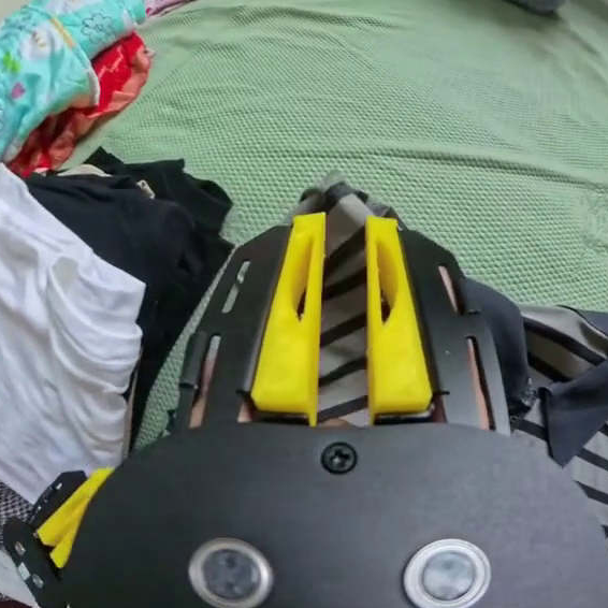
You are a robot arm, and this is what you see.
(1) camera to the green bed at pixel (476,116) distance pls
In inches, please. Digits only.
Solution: 10.7
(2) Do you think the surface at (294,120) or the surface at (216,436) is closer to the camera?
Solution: surface at (216,436)
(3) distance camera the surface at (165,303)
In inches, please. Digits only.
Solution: 9.3
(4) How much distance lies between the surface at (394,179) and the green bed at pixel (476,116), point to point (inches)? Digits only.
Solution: 6.0
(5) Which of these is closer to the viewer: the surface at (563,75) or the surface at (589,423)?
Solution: surface at (589,423)
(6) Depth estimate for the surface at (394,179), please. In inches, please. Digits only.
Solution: 10.6
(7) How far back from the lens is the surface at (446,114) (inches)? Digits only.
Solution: 10.8
